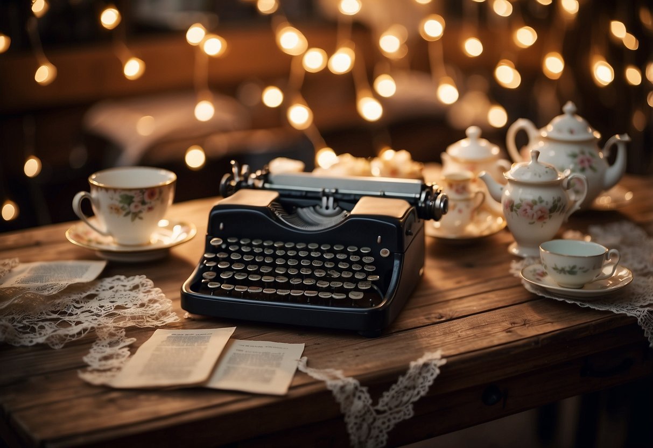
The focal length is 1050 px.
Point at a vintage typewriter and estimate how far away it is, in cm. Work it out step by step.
Location: (313, 250)
Edges: (183, 283), (446, 211)
Size in the image = sqrt((446 - 183)^2 + (283 - 211)^2) = 273 px
Real size ≈ 32.8 cm
Depth = focal length * real size / size in the image = 1050 * 32.8 / 273 = 126.2 cm
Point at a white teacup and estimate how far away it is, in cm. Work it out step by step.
Location: (127, 202)
Edges: (75, 214), (174, 187)
Size in the image = sqrt((174 - 75)^2 + (214 - 187)^2) = 103 px
Real size ≈ 13.7 cm
Depth = focal length * real size / size in the image = 1050 * 13.7 / 103 = 139.7 cm
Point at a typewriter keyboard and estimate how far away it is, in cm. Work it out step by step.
Location: (293, 272)
Edges: (198, 268), (380, 278)
Size in the image = sqrt((380 - 198)^2 + (278 - 268)^2) = 182 px
Real size ≈ 21.8 cm
Depth = focal length * real size / size in the image = 1050 * 21.8 / 182 = 125.8 cm
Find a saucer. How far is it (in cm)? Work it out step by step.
Location: (132, 252)
Edges: (68, 240), (194, 235)
Size in the image = sqrt((194 - 68)^2 + (240 - 235)^2) = 126 px
Real size ≈ 17.1 cm
Depth = focal length * real size / size in the image = 1050 * 17.1 / 126 = 142.5 cm
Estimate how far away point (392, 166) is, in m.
1.523
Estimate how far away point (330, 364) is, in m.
1.142
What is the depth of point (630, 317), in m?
1.246
